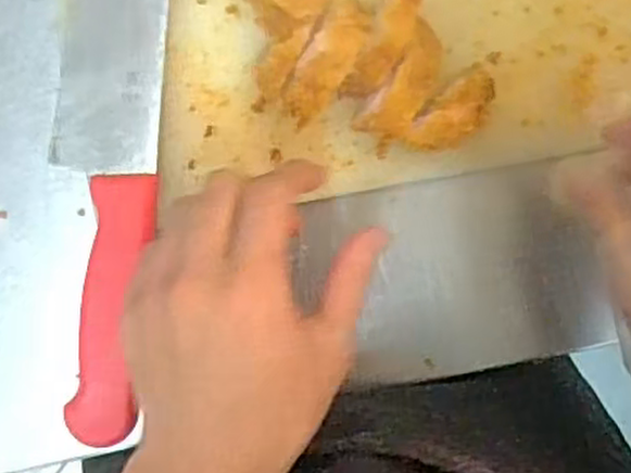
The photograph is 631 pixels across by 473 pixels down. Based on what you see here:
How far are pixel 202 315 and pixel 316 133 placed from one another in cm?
14.0

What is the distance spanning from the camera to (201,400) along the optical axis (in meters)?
0.301

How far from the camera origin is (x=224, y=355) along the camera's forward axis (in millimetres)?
299

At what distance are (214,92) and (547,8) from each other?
17.3 cm

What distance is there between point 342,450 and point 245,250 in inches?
3.85

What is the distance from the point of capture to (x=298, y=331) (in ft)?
1.016

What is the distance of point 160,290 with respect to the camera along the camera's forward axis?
0.309 m

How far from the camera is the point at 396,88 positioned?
1.273ft

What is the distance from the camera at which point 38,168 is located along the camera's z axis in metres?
0.417

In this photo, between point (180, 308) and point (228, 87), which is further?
point (228, 87)

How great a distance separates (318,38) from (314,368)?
157 mm

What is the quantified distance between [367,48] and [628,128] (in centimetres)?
12.6

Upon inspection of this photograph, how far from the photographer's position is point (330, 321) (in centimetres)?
32.4

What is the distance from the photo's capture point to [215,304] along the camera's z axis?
30.2cm

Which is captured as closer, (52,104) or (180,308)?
(180,308)

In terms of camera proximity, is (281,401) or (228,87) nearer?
(281,401)

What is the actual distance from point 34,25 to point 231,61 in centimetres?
10.1

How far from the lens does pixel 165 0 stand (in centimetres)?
39.8

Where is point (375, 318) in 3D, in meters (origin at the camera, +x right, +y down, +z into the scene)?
(0.032, 0.044, 0.431)

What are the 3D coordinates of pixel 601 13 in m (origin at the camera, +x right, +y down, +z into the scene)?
(0.146, -0.114, 0.406)

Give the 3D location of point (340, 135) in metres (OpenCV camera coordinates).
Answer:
(0.013, -0.052, 0.410)
